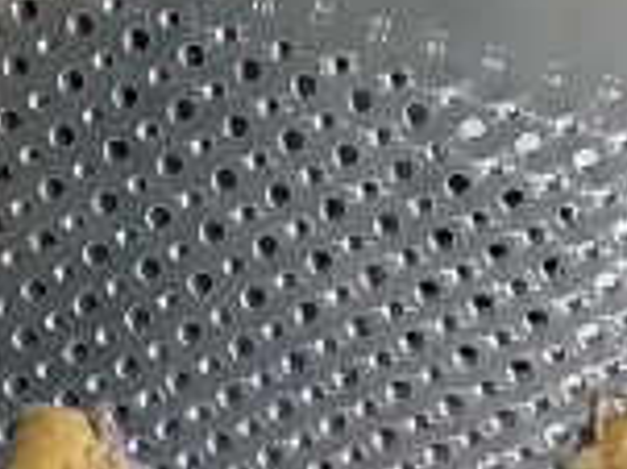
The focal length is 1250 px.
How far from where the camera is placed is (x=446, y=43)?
0.420 m

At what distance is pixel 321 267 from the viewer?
448mm

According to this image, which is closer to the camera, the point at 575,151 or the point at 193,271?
the point at 575,151

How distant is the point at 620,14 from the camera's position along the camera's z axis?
1.345 feet

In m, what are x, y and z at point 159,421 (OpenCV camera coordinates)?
(-0.058, 0.070, 0.469)

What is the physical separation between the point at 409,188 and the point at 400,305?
44mm

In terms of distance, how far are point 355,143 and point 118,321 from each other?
110 mm

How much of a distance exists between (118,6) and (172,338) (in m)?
0.120

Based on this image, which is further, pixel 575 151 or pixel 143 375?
pixel 143 375

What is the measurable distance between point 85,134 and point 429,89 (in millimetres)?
122

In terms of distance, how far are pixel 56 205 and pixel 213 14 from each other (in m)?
0.090

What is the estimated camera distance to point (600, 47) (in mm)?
413

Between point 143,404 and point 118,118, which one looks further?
point 143,404

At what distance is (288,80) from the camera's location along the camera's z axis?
429 millimetres

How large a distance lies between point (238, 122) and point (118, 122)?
42 mm

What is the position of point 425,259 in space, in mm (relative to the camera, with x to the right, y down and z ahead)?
(40, 9, 439)

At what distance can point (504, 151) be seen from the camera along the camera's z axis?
1.399 feet

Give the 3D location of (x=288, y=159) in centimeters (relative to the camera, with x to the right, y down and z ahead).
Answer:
(-0.9, -2.6, 43.7)

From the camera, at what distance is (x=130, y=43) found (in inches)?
17.08

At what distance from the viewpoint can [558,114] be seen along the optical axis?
1.380 ft

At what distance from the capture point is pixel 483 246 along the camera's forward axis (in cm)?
43.6
